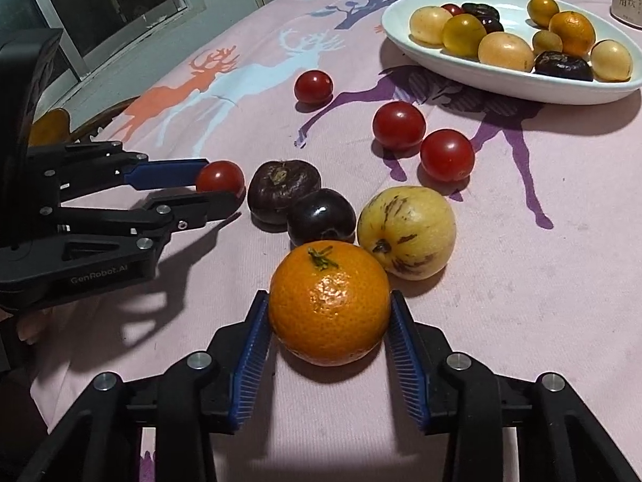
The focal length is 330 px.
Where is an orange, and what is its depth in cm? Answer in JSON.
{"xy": [330, 302], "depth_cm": 9.8}
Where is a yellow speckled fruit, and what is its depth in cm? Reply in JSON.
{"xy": [406, 233], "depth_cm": 11.8}
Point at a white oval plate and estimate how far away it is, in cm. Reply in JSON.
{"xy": [488, 82], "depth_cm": 18.0}
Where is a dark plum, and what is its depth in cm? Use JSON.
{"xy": [322, 216], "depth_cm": 14.9}
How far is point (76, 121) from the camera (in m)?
0.912
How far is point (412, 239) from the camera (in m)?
0.117
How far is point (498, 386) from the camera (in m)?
0.063
